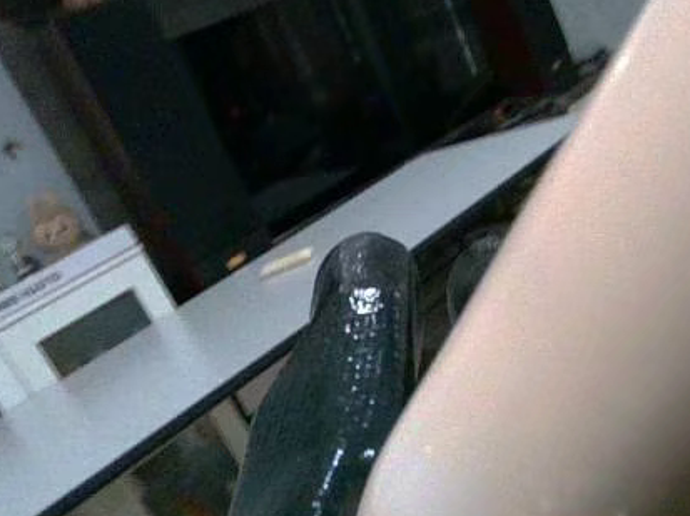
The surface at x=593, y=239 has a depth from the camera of 6.2cm.
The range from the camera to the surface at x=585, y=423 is 6.2cm.
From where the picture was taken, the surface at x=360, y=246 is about 12.1cm away.
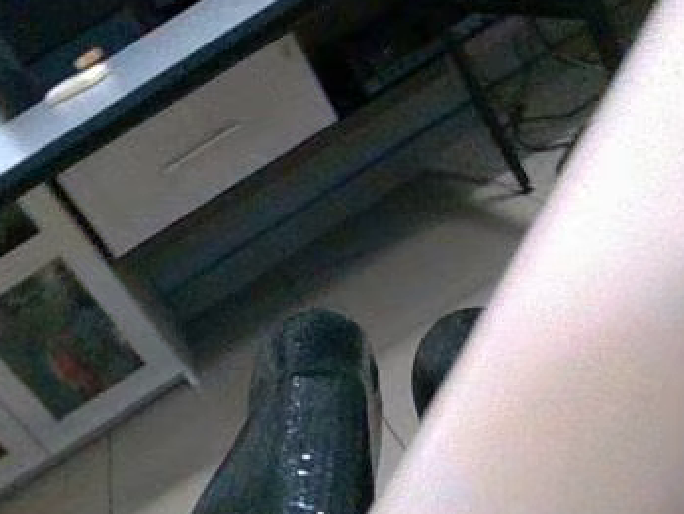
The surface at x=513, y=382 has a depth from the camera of 5.8cm.
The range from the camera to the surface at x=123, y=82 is 96.8cm.
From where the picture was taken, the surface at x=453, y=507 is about 5.9cm away.
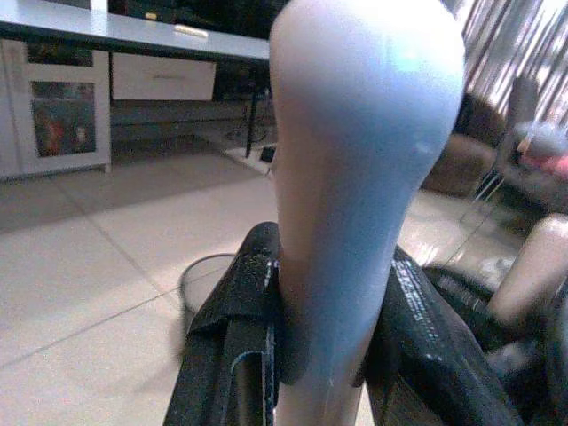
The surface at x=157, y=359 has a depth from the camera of 85.3cm.
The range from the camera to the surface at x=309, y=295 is 6.2cm.
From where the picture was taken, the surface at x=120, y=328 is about 89.9cm away.
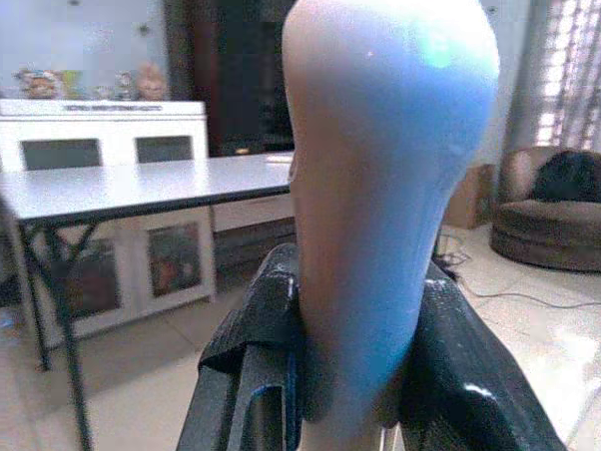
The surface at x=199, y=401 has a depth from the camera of 6.1cm.
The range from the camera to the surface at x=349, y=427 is 7.2cm.
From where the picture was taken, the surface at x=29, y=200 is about 93.4cm away.
